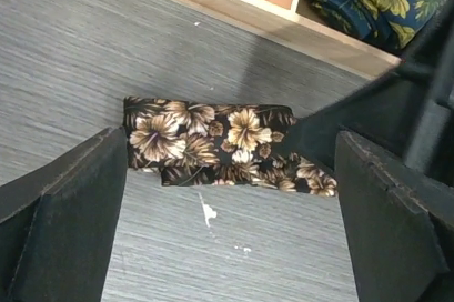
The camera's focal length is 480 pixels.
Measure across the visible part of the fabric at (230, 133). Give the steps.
True size ≈ 5.1 cm
Opposite edges: (227, 183), (232, 105)
Size in pixels = √((232 − 227)² + (183 − 105)²) = 78 px
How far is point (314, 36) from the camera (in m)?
0.311
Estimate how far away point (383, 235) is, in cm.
10.1
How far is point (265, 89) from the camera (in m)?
0.342
